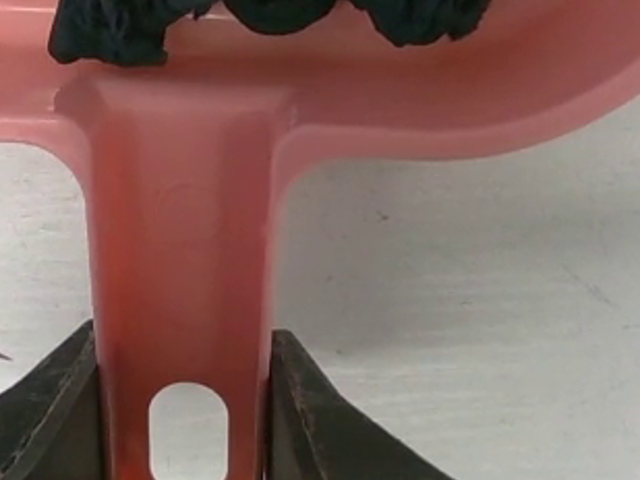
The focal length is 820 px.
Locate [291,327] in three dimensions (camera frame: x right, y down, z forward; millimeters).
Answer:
(-6, 17, 160)

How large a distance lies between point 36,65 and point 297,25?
40mm

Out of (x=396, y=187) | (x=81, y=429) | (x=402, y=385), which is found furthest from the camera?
(x=402, y=385)

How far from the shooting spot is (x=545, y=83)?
11.3 centimetres

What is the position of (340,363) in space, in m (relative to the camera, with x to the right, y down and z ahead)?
(0.004, 0.025, 0.165)

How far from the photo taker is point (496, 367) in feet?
0.543

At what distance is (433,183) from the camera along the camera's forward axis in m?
0.145

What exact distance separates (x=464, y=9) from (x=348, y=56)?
19mm

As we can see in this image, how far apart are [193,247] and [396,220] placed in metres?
0.046

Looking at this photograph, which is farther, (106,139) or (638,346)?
(638,346)

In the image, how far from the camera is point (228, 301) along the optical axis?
0.118 metres

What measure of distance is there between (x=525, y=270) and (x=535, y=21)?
0.048m

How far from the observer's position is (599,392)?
169 millimetres

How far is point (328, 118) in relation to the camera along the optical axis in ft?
0.360

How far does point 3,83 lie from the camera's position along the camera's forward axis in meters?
0.113

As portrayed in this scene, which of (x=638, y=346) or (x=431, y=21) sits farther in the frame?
(x=638, y=346)

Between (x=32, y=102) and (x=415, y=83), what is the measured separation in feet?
0.181

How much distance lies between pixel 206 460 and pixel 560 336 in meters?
0.079

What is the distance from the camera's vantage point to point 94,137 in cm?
10.6

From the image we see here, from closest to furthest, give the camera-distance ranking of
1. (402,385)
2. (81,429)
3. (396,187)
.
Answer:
(81,429) < (396,187) < (402,385)

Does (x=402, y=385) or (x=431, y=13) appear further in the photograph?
(x=402, y=385)

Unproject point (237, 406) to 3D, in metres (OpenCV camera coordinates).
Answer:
(-0.013, 0.026, 0.126)

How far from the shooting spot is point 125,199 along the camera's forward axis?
111mm
